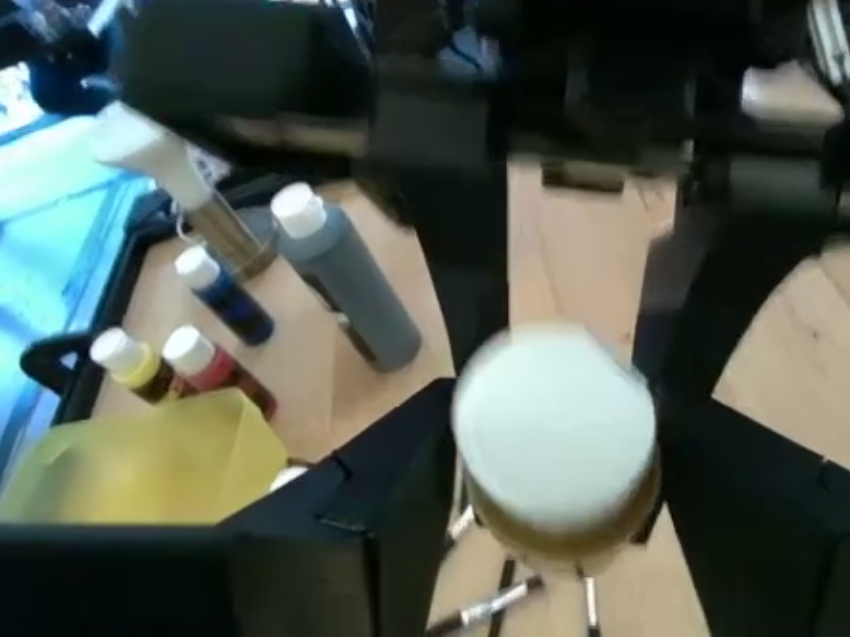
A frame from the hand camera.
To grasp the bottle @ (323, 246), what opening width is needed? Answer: 0.043 meters
